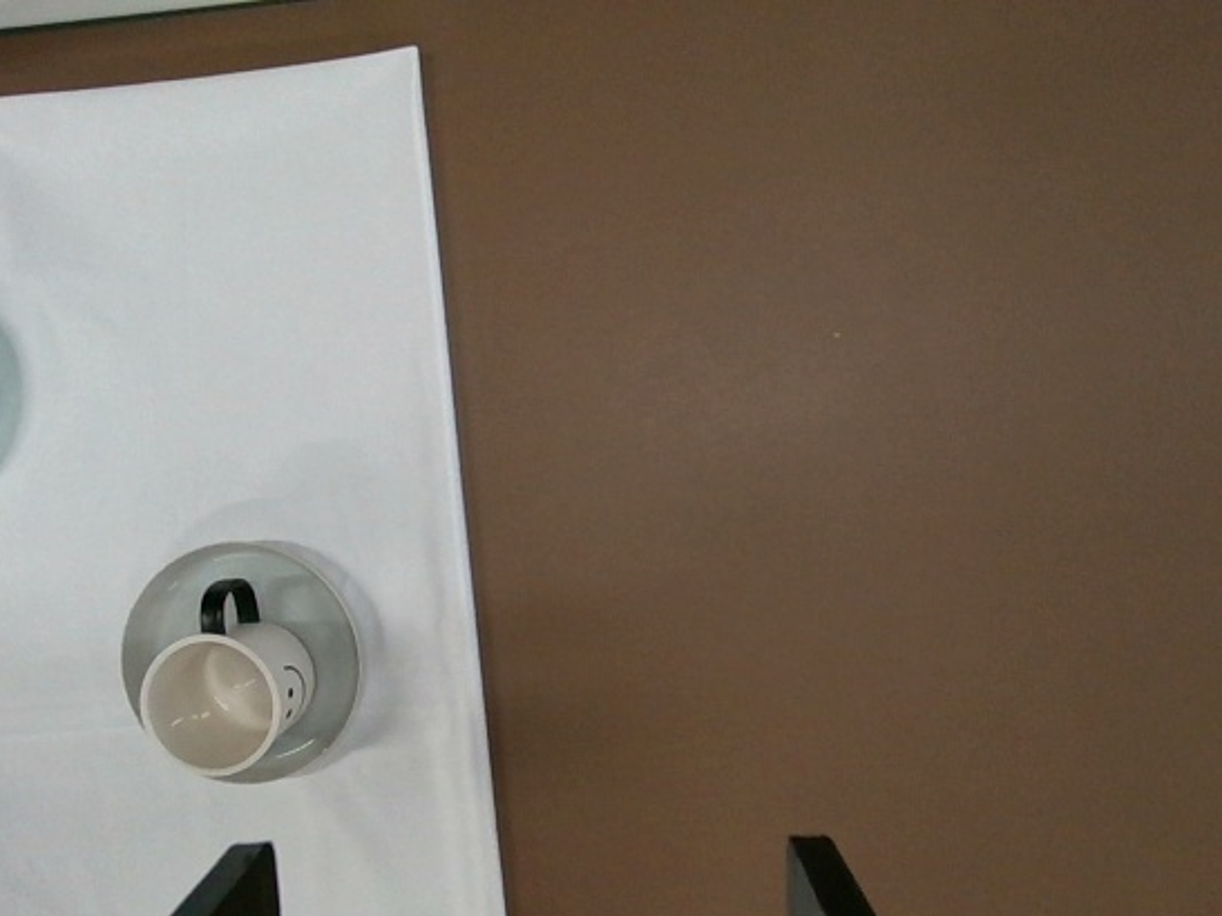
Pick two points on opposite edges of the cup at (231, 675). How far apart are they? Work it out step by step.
Actual span ~ 11.4 cm
Edges: (162, 745), (280, 627)
Span in the image = sqrt((280 - 162)**2 + (745 - 627)**2) = 167 px
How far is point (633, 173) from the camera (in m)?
0.625
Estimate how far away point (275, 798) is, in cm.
67.0
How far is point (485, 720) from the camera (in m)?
0.656
